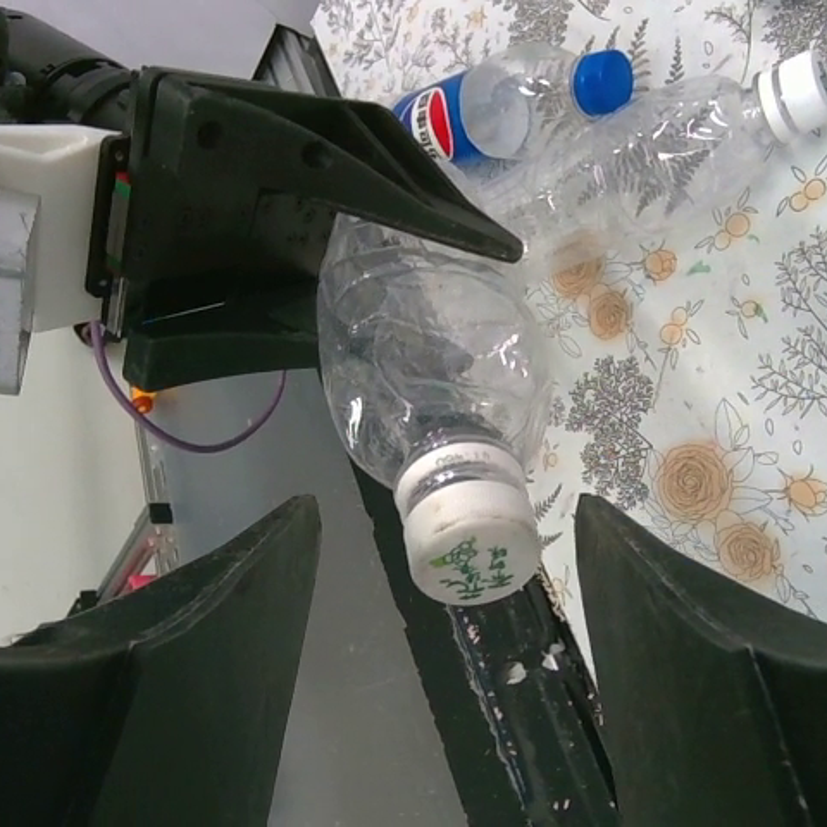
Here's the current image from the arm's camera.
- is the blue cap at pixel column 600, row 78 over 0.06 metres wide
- no
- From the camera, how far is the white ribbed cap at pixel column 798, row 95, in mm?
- The camera is 267 millimetres from the white ribbed cap at pixel column 798, row 95.
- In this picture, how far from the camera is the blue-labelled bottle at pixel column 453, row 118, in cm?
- I'd estimate 40.6 centimetres.
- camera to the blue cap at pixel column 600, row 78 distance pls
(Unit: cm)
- Looks like 34.4 centimetres.
